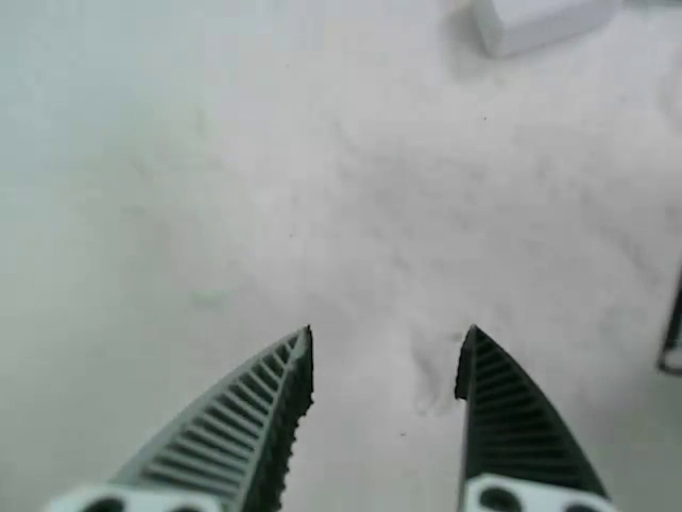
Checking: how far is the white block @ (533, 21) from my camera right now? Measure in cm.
17 centimeters
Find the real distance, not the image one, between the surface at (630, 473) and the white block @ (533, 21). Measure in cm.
15 centimeters
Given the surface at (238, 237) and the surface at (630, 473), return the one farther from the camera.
the surface at (238, 237)
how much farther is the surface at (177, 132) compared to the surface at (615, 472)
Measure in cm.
5 centimeters
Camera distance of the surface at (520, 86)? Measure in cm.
18 centimeters
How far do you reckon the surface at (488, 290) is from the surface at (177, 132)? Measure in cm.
14 centimeters
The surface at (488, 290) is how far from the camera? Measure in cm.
17 centimeters
